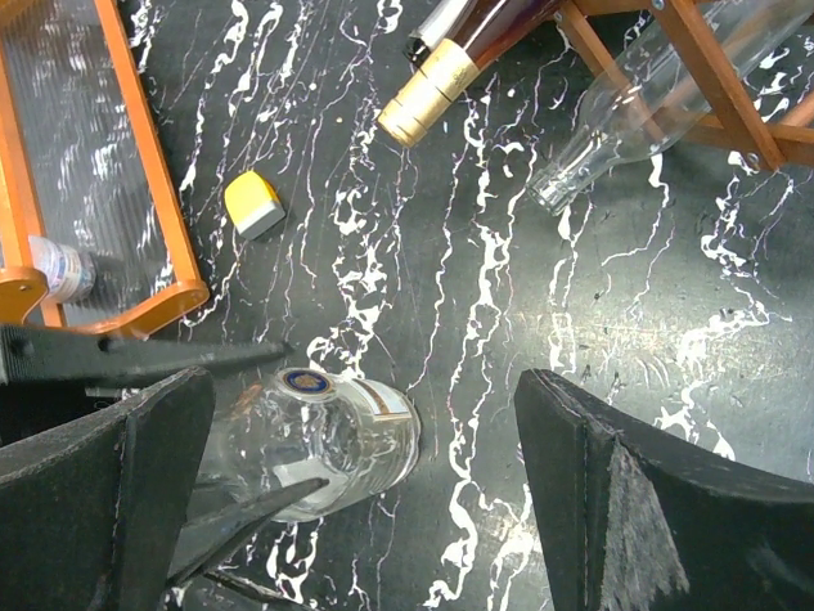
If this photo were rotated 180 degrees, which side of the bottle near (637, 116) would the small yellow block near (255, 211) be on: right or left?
right
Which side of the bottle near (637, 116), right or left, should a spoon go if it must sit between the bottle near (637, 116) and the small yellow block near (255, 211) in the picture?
left
